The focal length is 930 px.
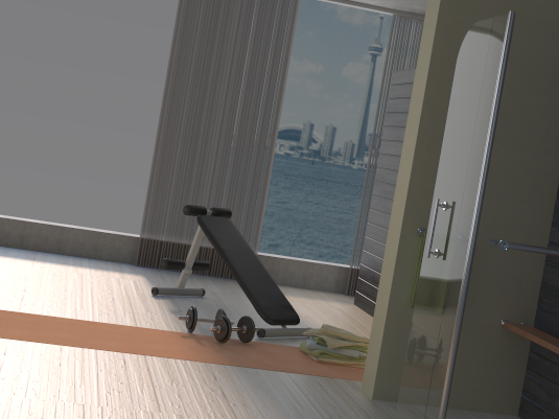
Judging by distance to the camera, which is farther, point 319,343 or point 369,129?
point 369,129

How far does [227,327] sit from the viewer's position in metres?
5.84

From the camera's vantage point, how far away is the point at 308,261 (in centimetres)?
893

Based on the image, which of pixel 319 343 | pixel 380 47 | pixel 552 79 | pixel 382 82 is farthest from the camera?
pixel 380 47

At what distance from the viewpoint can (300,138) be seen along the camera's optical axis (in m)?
39.0

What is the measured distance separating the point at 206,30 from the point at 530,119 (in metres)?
4.69

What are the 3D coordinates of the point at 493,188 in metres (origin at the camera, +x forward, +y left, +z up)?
(4.29, -0.99, 0.10)

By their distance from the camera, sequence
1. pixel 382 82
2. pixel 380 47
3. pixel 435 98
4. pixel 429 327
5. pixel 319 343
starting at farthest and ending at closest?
pixel 380 47, pixel 382 82, pixel 319 343, pixel 435 98, pixel 429 327

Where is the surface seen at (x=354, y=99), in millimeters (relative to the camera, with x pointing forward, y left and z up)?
(38293, -3114, 4551)

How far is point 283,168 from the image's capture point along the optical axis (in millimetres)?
39242

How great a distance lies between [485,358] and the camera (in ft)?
14.3

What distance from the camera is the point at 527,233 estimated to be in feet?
14.3

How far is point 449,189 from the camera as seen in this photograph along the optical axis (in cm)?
461

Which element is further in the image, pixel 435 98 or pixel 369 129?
pixel 369 129

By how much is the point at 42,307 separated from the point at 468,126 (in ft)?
10.2

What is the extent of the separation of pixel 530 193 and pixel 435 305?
2.37ft

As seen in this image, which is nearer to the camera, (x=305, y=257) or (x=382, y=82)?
(x=382, y=82)

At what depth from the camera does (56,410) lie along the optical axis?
404 cm

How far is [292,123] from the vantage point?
39109 mm

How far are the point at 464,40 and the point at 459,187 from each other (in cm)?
78

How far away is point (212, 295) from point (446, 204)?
11.3ft

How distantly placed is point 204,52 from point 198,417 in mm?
4801

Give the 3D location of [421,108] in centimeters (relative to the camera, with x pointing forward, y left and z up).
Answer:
(507, -78, 56)
